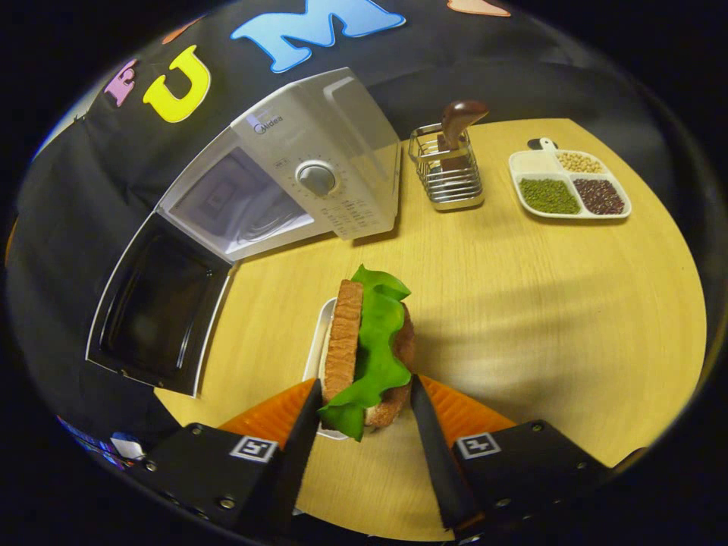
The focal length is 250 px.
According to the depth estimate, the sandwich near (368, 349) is 13 centimetres from the camera.
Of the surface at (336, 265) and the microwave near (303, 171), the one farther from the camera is the surface at (336, 265).
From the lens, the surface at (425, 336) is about 24 centimetres away.
